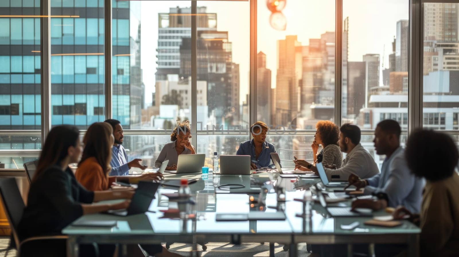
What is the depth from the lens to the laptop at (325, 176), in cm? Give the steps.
Edge pixels: (316, 164), (346, 186)
Physical size parallel to the image plane ≈ 31.1 cm
Apparent size = √((346 − 316)² + (186 − 164)²) = 37 px
Focal length ≈ 400 px
Depth = focal length × physical size / apparent size = 400 × 31.1 / 37 = 336.2 cm
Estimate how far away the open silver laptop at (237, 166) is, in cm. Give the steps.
Edge pixels: (219, 164), (250, 164)
Physical size parallel to the image plane ≈ 33.3 cm
Apparent size = 250 − 219 = 31 px
Depth = focal length × physical size / apparent size = 400 × 33.3 / 31 = 429.7 cm
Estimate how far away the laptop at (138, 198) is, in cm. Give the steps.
Edge pixels: (108, 212), (160, 184)
Physical size parallel to the image plane ≈ 34.2 cm
Apparent size = √((160 − 108)² + (212 − 184)²) = 59 px
Depth = focal length × physical size / apparent size = 400 × 34.2 / 59 = 231.9 cm
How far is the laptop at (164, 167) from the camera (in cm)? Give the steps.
Edge pixels: (167, 159), (160, 173)
Physical size parallel to the image plane ≈ 14.4 cm
Apparent size = √((167 − 160)² + (173 − 159)²) = 16 px
Depth = focal length × physical size / apparent size = 400 × 14.4 / 16 = 360.0 cm
